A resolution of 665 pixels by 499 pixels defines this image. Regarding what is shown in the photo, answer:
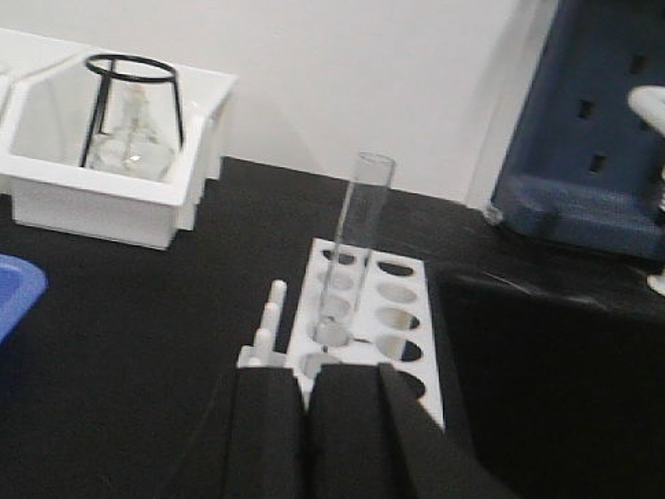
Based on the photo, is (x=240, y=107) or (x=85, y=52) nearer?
(x=85, y=52)

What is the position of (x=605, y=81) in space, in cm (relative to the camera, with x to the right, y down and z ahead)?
(29.1, -18.0, 73.9)

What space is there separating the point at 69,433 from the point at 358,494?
32.3 centimetres

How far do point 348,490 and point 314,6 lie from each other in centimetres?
71.9

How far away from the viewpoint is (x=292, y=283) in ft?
1.854

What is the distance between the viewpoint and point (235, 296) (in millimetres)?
527

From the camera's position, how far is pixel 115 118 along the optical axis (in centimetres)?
61.0

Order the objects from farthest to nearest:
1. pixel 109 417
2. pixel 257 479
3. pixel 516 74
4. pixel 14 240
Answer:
pixel 516 74 → pixel 14 240 → pixel 109 417 → pixel 257 479

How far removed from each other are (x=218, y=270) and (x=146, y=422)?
193 millimetres

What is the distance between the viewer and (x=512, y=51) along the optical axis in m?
0.755

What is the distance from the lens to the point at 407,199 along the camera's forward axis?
2.636 feet

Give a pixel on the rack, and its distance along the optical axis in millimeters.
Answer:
(370, 325), 341 millimeters

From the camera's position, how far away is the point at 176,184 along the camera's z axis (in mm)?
531

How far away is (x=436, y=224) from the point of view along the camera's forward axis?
749 millimetres

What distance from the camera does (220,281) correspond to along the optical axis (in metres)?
0.544

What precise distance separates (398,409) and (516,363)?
0.598m

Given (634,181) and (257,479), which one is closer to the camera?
(257,479)

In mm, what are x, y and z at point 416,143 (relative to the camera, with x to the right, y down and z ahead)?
(98, -126, 804)
